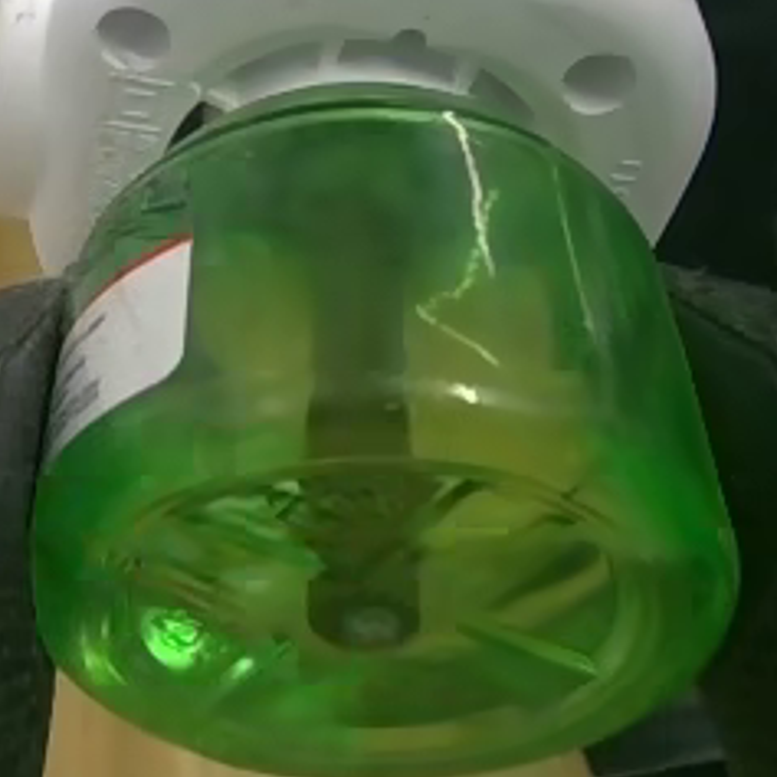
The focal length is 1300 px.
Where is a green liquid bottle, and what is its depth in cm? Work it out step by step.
Position in the image: (381, 516)
Endpoints: (50, 434), (703, 434)
Apparent size = 703 - 50 = 653 px
Physical size ~ 3.8 cm
Distance = focal length * physical size / apparent size = 1300 * 3.8 / 653 = 7.6 cm
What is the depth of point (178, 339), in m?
0.07
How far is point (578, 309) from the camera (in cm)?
7.4
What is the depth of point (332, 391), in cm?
6.9
